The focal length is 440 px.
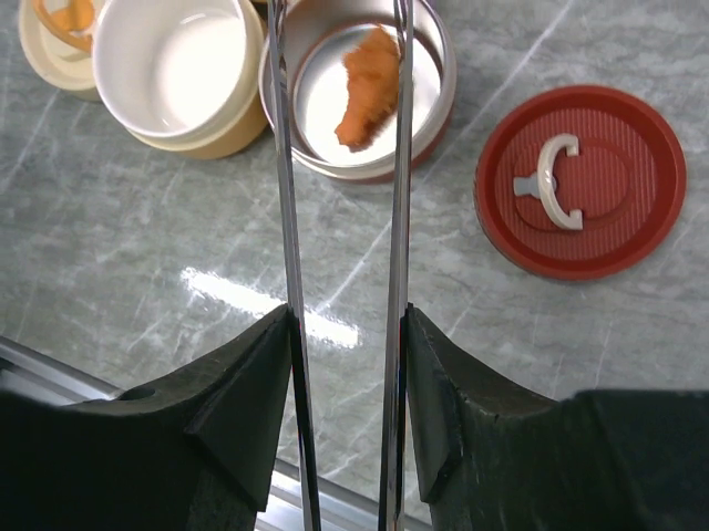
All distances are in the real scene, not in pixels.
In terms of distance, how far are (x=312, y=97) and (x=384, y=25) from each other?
6.5cm

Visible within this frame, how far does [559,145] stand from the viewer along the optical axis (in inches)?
9.61

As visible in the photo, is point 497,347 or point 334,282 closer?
point 497,347

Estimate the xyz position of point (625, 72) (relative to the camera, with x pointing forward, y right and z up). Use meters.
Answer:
(0.264, 0.161, 0.117)

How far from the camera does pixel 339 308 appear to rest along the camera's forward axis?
30.3 cm

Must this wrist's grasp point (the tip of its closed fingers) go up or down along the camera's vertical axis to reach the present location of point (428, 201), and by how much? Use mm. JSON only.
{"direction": "up", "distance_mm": 59}

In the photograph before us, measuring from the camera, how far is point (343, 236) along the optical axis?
0.30 m

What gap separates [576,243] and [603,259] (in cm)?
1.7

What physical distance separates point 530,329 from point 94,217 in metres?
0.34

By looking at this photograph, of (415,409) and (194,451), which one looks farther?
(415,409)

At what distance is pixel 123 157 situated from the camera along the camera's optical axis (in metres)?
0.34

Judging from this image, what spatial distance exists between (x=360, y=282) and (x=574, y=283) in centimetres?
13.7

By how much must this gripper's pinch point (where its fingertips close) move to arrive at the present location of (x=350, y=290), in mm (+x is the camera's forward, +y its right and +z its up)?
(152, -3, 0)

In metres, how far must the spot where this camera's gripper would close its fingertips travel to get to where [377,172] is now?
0.13

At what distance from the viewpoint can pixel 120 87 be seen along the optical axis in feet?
0.94

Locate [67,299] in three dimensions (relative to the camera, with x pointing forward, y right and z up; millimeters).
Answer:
(352, -242, -30)

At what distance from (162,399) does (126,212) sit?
315 millimetres

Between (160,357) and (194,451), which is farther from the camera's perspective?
(160,357)

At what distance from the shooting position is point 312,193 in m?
0.31

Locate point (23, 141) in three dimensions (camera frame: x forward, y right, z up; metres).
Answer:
(0.360, -0.284, 0.102)

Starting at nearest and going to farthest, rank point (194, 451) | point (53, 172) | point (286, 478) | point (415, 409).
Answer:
point (194, 451), point (415, 409), point (286, 478), point (53, 172)

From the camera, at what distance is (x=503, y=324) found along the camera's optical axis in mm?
280

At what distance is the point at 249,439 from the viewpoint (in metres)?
0.10

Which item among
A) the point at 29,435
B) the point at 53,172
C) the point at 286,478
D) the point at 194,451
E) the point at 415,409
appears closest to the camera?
the point at 29,435

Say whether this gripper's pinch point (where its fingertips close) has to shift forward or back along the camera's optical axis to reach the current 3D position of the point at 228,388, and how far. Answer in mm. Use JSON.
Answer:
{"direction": "back", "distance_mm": 68}

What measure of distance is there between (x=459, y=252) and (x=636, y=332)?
0.12 m

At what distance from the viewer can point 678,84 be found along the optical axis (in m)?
0.26
